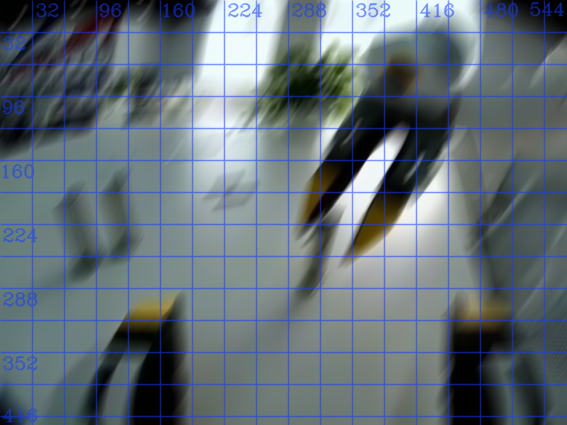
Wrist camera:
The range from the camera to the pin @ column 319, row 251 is 6.9 in.
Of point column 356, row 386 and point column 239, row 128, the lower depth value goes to point column 356, row 386.
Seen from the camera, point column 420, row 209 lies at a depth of 15.0 in.
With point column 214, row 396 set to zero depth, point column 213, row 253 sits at 4.4 in.
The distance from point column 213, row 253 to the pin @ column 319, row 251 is 3.9 in.
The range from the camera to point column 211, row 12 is 121.1 in.
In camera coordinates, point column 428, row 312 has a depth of 6.6 in.
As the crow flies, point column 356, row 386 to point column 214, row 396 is 3.3 in.
